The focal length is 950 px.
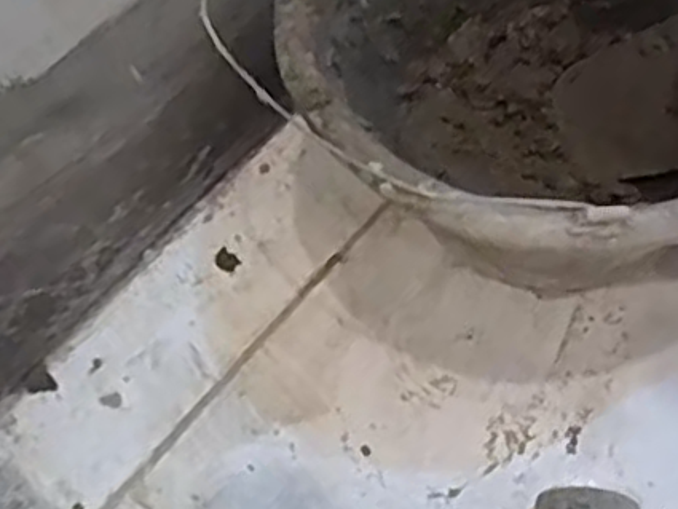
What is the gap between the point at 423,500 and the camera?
56.3 centimetres

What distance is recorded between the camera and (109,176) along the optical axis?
556 mm

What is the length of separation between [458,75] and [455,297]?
15.0cm

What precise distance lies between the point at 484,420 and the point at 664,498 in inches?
4.55

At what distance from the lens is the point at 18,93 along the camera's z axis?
1.538 ft

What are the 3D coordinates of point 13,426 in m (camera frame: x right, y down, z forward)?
(-0.193, 0.103, 0.619)

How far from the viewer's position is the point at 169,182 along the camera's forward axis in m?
0.602

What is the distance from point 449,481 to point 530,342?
0.320ft

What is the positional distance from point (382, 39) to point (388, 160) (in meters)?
0.153

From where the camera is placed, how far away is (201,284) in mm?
636

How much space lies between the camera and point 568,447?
1.830ft

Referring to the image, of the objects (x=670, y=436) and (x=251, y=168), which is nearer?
(x=670, y=436)

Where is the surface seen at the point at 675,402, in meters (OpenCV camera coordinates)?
(0.204, 0.091, 0.556)

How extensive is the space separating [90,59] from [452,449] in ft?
0.972

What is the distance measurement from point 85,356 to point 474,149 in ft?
0.916

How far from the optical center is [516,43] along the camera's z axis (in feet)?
2.125

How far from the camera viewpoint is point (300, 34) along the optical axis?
1.533 feet

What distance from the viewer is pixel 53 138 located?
0.503m

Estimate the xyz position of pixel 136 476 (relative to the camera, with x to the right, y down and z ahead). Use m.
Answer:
(-0.117, 0.131, 0.599)

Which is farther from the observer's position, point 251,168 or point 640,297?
point 251,168
